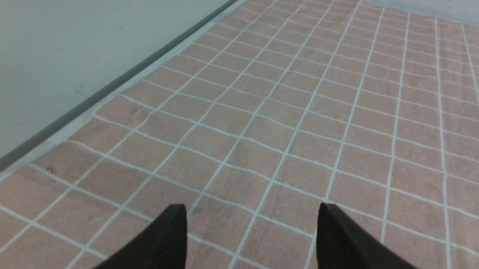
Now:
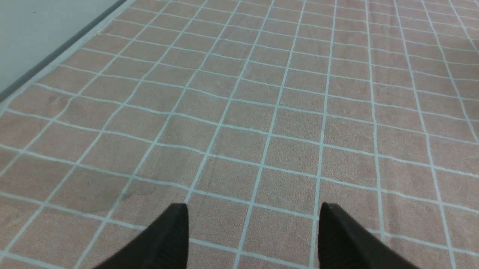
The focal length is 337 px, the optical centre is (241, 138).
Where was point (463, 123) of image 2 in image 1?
out of view
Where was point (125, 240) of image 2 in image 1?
[192, 254]
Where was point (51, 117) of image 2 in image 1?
[133, 127]
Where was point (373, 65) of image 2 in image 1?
[443, 113]
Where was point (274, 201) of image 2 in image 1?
hidden
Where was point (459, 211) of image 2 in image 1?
out of view
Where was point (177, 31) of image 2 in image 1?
[249, 59]
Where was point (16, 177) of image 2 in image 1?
[99, 179]
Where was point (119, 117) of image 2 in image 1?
[193, 134]
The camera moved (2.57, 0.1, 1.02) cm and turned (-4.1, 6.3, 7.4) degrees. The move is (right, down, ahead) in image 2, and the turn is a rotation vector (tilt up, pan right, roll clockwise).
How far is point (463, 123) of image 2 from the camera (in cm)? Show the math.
Same point in image 1: out of view, so can't triangulate
Estimated depth ≈ 32.5 cm
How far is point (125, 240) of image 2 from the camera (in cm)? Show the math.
Same point in image 1: (192, 254)
Lens distortion: small
Without the rotation = (192, 254) rotated by (4.1, -6.3, -7.4) degrees = (169, 237)
Disparity in x = 169 - 125 = 44 px
Pixels from centre = 169 - 241 = -72 px
Depth = (focal length · move right - pixels from centre · move ahead) / disparity = (337 · 2.57 - (-72) · 1.02) / 44 = (866.09 - (-73.44)) / 44 = 939.53 / 44 = 21.4 cm
